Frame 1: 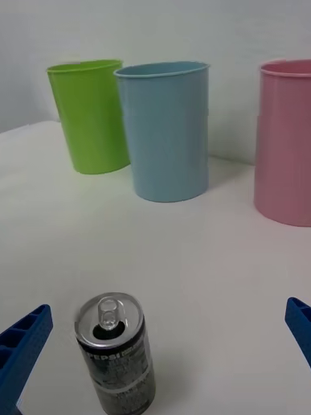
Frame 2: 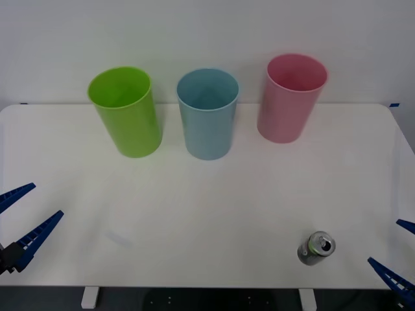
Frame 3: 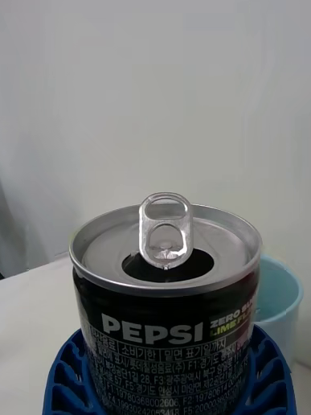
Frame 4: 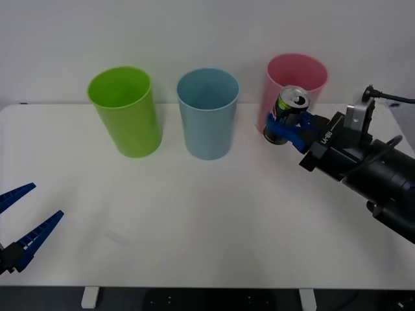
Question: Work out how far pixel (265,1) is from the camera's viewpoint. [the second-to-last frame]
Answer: 40.9 cm

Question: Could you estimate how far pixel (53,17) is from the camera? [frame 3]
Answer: 86.5 cm

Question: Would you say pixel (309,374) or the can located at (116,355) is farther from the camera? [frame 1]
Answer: pixel (309,374)

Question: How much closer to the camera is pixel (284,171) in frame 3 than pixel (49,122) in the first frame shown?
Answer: 75.1 cm

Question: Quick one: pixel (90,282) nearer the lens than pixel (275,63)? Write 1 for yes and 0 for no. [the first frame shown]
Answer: 1

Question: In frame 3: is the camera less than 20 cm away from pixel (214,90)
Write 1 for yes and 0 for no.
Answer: 0

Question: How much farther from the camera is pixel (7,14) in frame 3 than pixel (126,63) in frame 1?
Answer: 28.5 cm

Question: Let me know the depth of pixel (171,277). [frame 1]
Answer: 41.5 cm

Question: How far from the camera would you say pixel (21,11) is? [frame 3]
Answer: 101.8 cm

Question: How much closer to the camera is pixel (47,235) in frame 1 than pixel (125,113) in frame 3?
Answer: 18.6 cm

